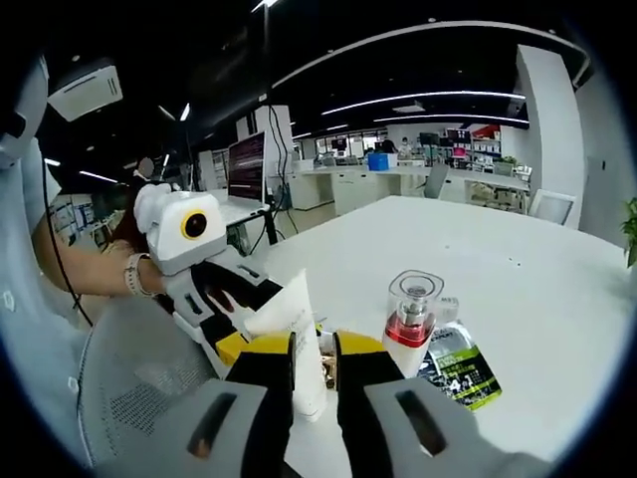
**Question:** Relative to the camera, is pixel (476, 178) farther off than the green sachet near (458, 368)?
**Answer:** Yes.

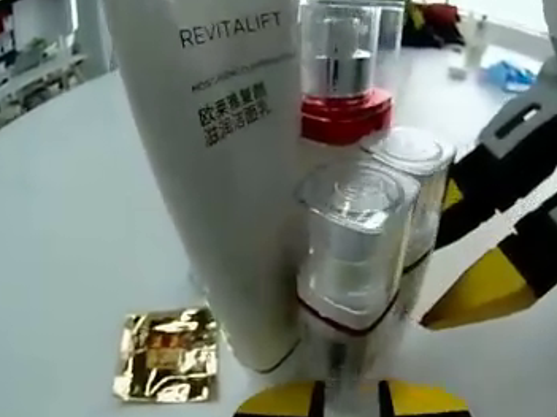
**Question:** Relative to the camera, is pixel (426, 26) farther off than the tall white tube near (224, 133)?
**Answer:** Yes.

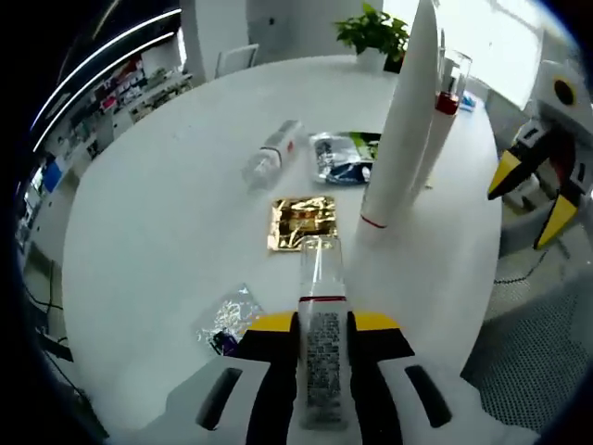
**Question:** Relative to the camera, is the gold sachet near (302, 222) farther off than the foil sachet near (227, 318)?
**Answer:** Yes.

